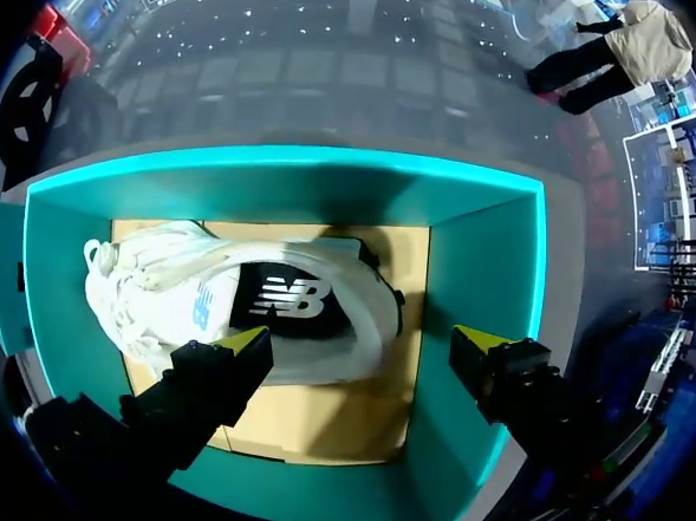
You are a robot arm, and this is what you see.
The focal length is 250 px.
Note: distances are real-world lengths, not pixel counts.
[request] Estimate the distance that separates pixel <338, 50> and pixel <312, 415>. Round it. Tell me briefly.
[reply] As the crow flies, pixel <338, 50> to pixel <312, 415> is 16 inches.
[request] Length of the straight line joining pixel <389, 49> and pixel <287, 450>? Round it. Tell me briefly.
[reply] Pixel <389, 49> and pixel <287, 450> sit about 19 inches from each other.
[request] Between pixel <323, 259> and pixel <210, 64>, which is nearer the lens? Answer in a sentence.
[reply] Looking at pixel <210, 64> and pixel <323, 259>, what sits nearer the lens is pixel <323, 259>.
